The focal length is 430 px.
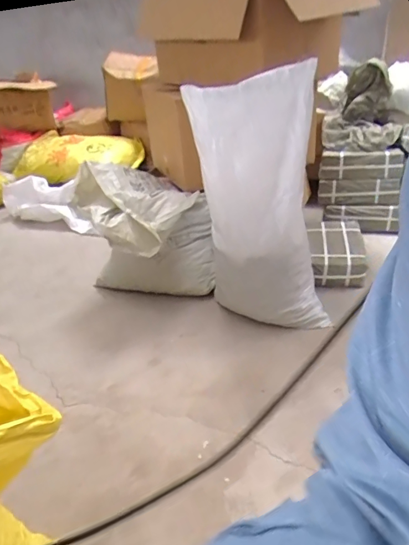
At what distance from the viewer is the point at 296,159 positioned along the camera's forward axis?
136.0 centimetres

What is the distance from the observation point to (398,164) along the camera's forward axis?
206.2 centimetres

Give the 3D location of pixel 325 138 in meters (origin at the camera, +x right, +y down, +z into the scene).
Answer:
(0.609, -0.673, 2.164)

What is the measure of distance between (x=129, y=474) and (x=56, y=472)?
0.629 feet

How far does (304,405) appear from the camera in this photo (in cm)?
127.9

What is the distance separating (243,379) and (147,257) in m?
0.582

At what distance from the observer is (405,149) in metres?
2.087

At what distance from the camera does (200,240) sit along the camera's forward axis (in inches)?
71.34

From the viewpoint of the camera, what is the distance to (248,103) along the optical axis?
4.037 feet

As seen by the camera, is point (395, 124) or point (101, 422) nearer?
point (101, 422)

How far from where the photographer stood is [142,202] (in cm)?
161.5

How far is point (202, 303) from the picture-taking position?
1.759 meters

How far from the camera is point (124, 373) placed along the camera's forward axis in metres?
1.454

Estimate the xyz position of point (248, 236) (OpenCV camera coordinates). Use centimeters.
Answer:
(13.8, -11.2, 135.1)

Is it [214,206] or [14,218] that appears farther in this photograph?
[14,218]

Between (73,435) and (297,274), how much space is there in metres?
0.887

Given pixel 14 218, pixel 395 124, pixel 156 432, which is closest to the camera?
pixel 156 432

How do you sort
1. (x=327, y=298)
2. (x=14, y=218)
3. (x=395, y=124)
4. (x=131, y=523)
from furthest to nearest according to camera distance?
(x=14, y=218), (x=395, y=124), (x=327, y=298), (x=131, y=523)

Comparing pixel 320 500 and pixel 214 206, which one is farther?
pixel 214 206

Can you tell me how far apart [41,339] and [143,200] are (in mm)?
684

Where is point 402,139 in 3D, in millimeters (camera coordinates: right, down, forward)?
(982, -660, 2139)

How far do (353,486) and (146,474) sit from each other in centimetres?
105.5

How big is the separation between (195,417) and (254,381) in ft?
0.739
